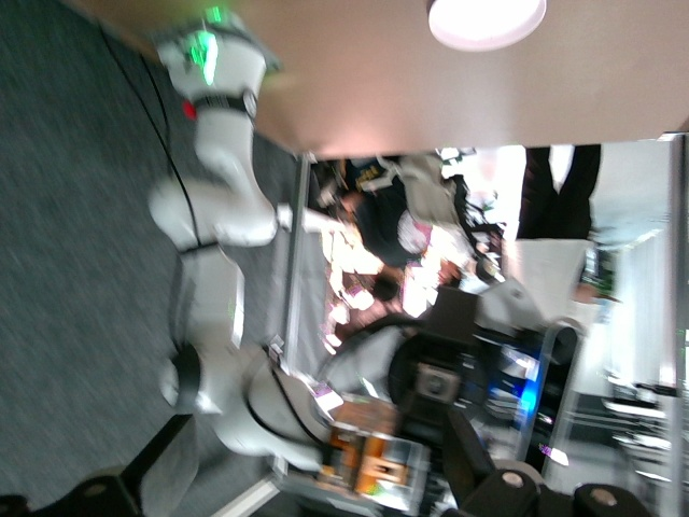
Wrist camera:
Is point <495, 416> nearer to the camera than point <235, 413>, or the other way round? point <495, 416>
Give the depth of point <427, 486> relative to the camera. 0.259 metres
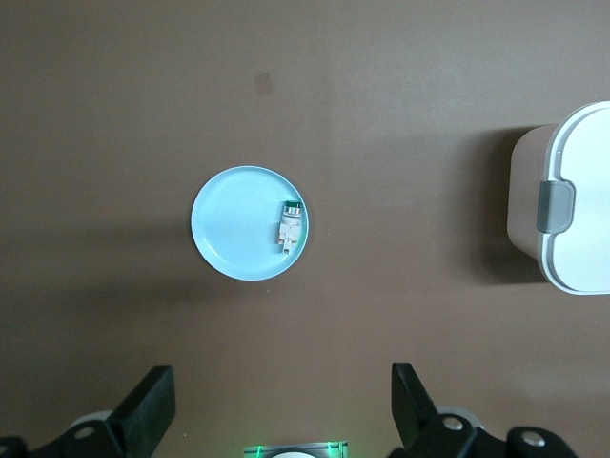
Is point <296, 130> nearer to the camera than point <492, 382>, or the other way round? point <296, 130>
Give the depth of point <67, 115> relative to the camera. 0.560 metres
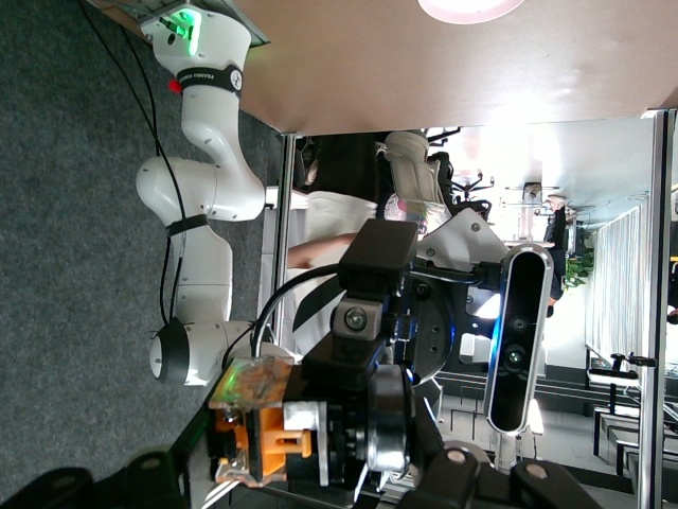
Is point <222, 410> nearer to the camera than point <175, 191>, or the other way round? point <222, 410>
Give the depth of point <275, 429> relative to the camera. 0.133 metres
